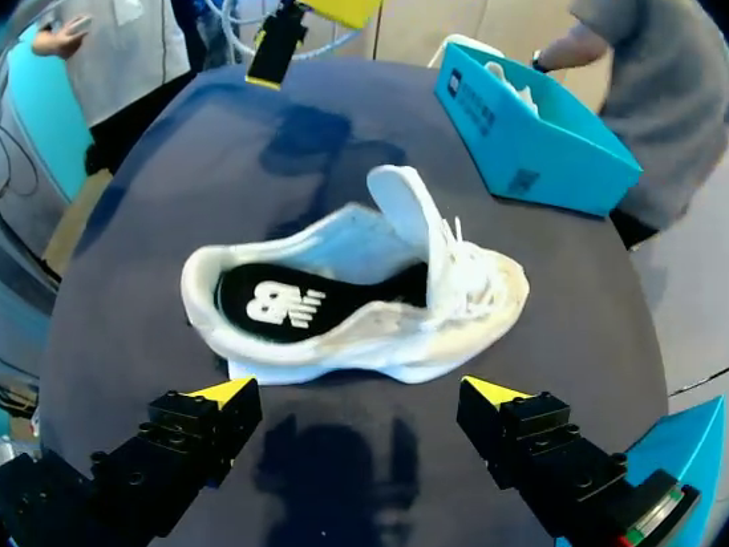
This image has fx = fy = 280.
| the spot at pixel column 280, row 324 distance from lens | 179 millimetres |
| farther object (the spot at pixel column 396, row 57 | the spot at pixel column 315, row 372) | The spot at pixel column 396, row 57 |
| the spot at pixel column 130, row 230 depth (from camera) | 280 millimetres |
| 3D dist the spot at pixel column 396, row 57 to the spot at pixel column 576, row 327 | 1934 millimetres |
